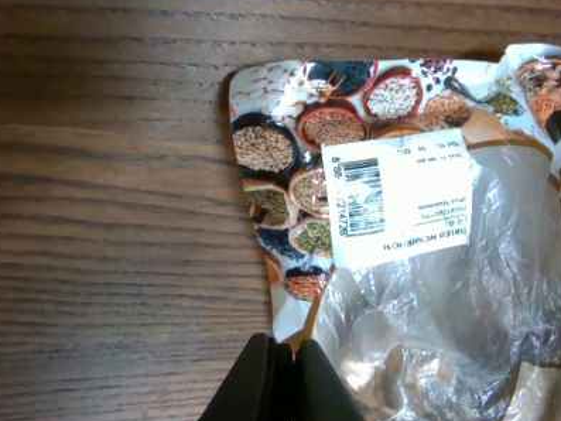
1. Find the depth of the spot at (483,344). Use inches.
6.9 in
2. I'd like the distance from the camera to the spot at (474,317). Use inches.
6.8 in
3. Is it the spot at (290,67) or the spot at (252,300) that's farther from the camera?
the spot at (252,300)
